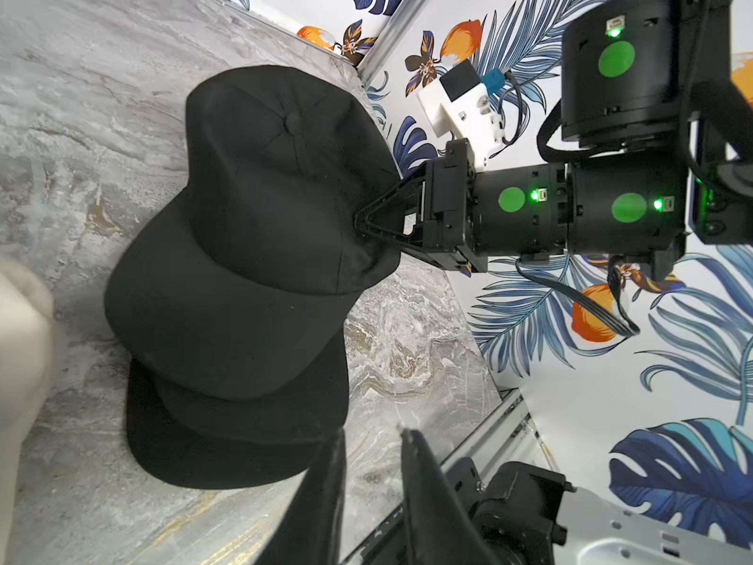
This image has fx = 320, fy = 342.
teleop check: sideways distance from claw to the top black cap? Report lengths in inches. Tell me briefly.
Looks like 3.4 inches left.
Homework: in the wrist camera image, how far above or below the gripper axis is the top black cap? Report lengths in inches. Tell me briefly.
Just 0.6 inches up.
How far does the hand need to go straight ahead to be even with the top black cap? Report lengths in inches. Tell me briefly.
About 5.7 inches.
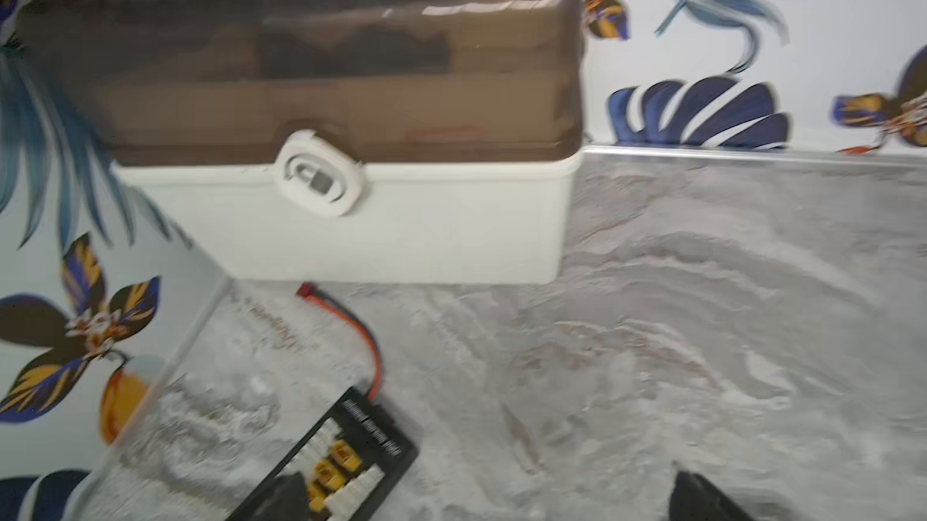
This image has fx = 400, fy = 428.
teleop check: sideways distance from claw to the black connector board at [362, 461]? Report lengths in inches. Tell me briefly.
Looks like 3.3 inches left.
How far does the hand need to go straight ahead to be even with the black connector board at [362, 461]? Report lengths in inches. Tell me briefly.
About 4.7 inches.
